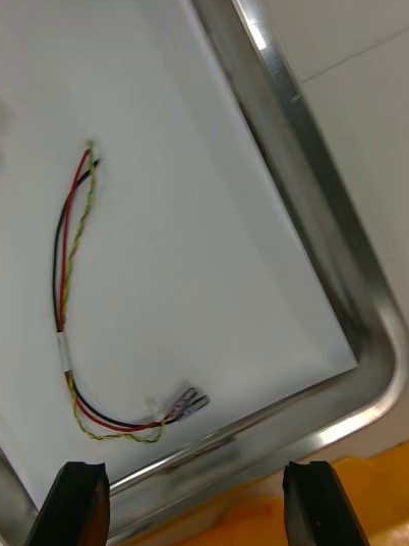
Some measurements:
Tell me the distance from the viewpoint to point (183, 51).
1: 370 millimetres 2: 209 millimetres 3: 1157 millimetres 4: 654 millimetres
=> 2
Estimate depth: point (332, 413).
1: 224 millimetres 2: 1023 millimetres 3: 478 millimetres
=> 1
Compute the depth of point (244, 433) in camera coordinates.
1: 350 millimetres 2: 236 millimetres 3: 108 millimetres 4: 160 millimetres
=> 2
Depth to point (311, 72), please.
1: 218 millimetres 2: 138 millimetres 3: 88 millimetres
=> 1
